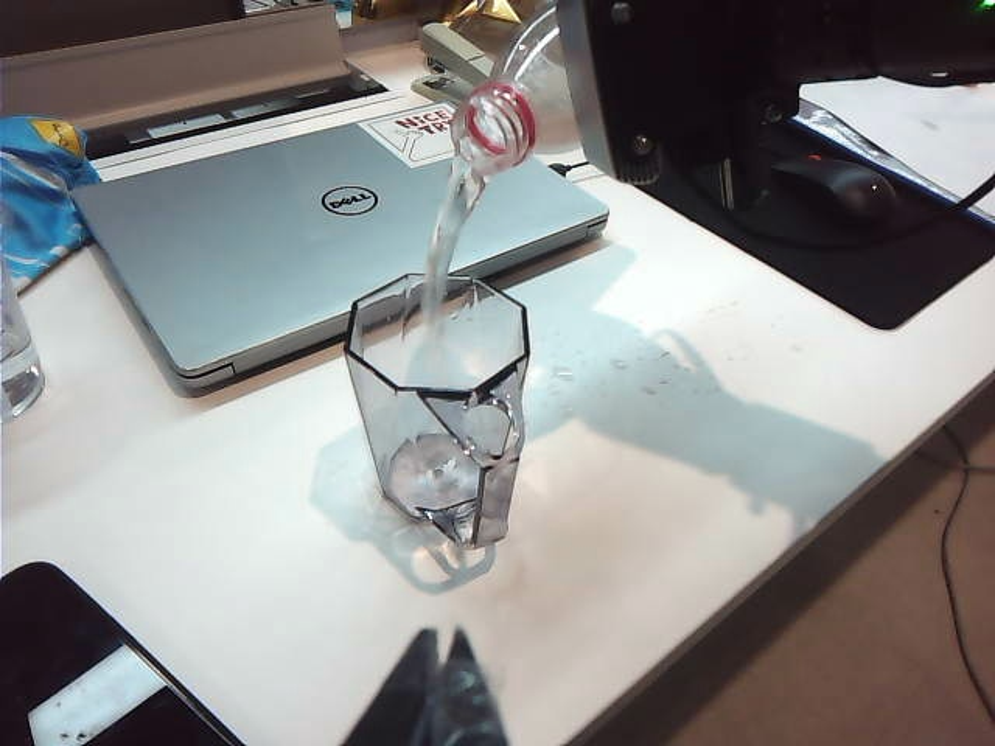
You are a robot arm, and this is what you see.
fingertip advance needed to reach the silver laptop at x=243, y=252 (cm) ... 37.5
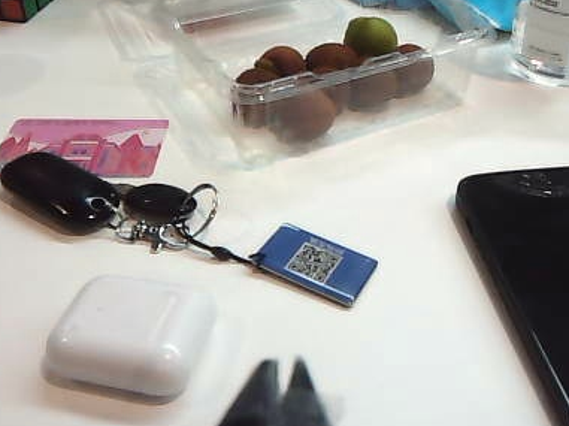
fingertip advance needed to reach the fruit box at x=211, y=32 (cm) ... 39.1
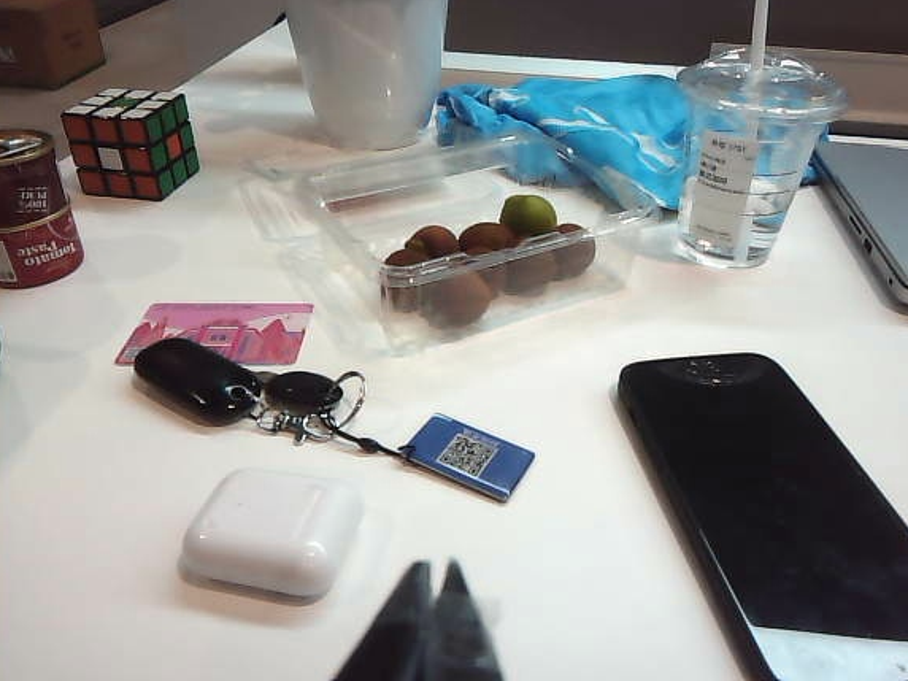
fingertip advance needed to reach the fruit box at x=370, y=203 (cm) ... 40.3
